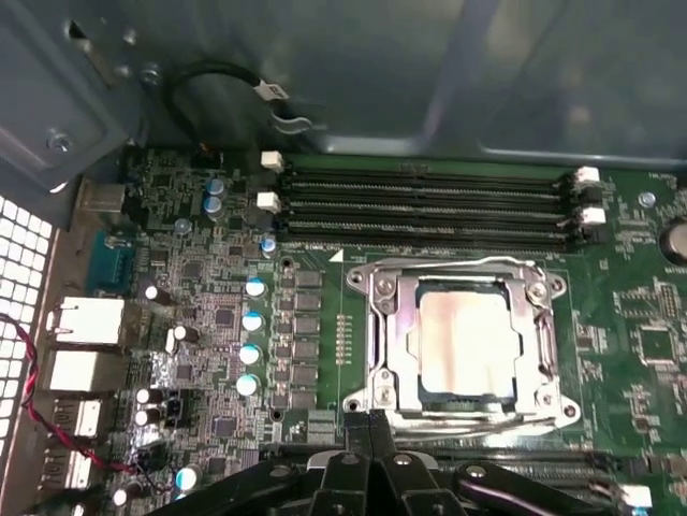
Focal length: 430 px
> Is the spot at (641, 196) in excess of 36 centimeters from the lens? Write 1 for yes and 0 for no.
0
> What's the camera's distance to the cpu cover at (534, 324)?
The camera is separated from the cpu cover at (534, 324) by 18.8 centimeters.
> Could you estimate how far the spot at (292, 384) is from the camera?
The distance from the camera to the spot at (292, 384) comes out to 18.0 centimeters.
> How far away from the viewer does the spot at (313, 356) sit?
The spot at (313, 356) has a depth from the camera of 17.9 centimeters.
> What's the range from the camera to the spot at (651, 387)?
The distance from the camera to the spot at (651, 387) comes out to 18.8 centimeters.
